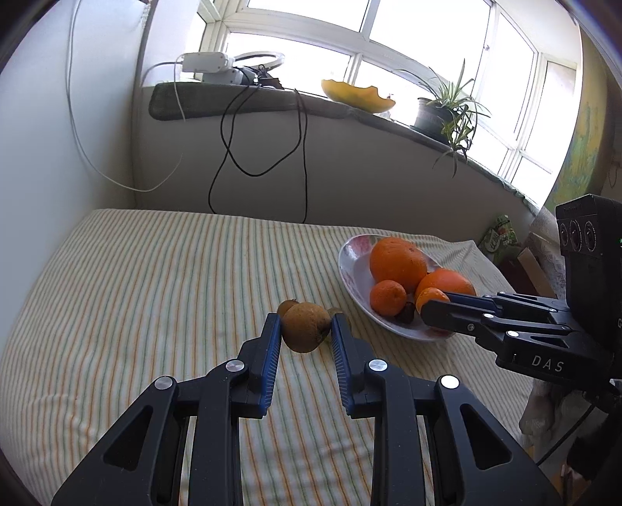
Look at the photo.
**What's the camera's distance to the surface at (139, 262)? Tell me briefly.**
From where the picture was taken, the surface at (139, 262) is about 22.6 cm away.

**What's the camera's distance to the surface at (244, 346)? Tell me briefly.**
From where the picture was taken, the surface at (244, 346) is about 9.1 cm away.

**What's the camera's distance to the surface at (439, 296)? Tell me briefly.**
From where the picture was taken, the surface at (439, 296) is about 15.6 cm away.

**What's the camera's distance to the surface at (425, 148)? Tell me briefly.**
From where the picture was taken, the surface at (425, 148) is about 51.3 cm away.

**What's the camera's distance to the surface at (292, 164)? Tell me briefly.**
From where the picture was taken, the surface at (292, 164) is about 49.4 cm away.

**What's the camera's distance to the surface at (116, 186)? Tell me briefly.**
From where the picture was taken, the surface at (116, 186) is about 35.5 cm away.

